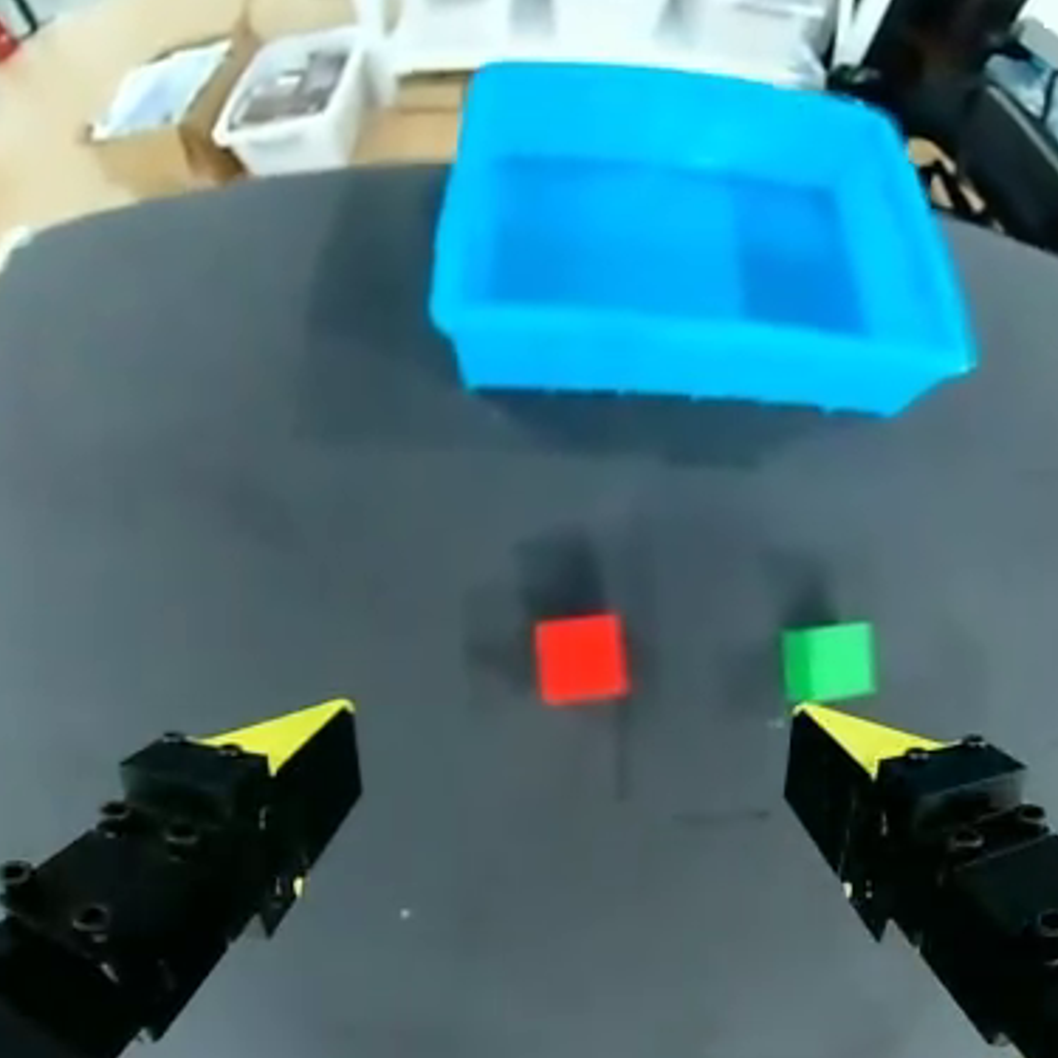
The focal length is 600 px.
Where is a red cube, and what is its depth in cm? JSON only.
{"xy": [576, 658], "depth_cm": 21.7}
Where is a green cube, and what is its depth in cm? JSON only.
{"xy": [828, 658], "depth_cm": 22.2}
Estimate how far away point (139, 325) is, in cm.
27.1
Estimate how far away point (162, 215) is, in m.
0.29
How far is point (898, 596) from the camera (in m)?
0.26
